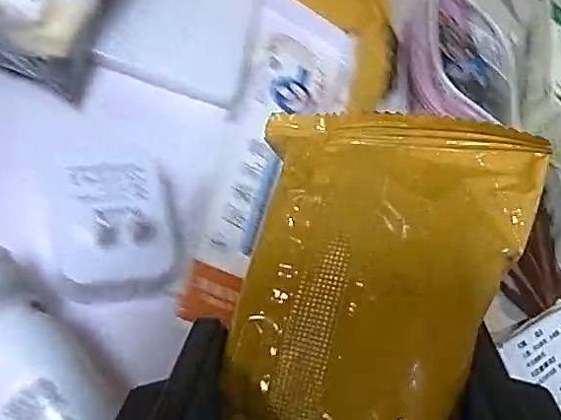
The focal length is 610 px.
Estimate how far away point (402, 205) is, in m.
0.116
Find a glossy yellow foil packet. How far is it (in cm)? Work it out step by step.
Location: (385, 266)
Opposite edges: (247, 266), (485, 313)
Apparent size = √((485 - 247)² + (313 - 266)²) = 243 px
Physical size ≈ 4.7 cm
Depth = focal length · physical size / apparent size = 610 · 4.7 / 243 = 11.8 cm
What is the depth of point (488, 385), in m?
0.099
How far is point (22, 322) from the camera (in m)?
0.156
